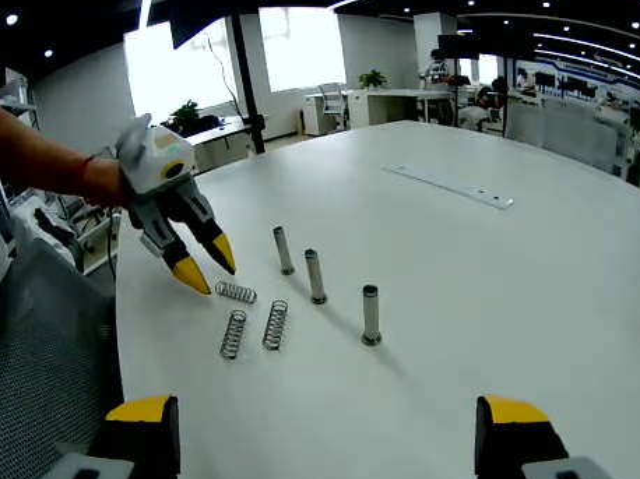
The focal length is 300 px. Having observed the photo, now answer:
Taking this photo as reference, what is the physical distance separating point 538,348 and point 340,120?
4.63 metres

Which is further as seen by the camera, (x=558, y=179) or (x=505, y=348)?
(x=558, y=179)

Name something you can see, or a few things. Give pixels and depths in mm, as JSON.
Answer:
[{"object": "pins", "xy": [313, 277], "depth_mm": 277}]

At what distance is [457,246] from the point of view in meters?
0.35

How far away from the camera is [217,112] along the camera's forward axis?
4141 millimetres

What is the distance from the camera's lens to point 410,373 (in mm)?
207

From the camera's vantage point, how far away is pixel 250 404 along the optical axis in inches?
7.88

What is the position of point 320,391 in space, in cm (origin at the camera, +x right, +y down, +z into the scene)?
(0.0, 11.6, 20.5)

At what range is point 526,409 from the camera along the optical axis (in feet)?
0.23

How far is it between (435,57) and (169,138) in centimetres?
438.8

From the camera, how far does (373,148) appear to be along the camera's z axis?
2.647 ft

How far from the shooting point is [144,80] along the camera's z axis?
3.35 metres

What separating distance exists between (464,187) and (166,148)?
1.593 feet

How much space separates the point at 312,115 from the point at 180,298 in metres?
4.88

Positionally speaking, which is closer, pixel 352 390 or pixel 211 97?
pixel 352 390

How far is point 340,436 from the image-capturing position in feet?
0.56

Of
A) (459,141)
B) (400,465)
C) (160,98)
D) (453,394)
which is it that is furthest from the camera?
(160,98)

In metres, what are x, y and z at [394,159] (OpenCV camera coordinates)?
(0.180, -0.196, 0.687)
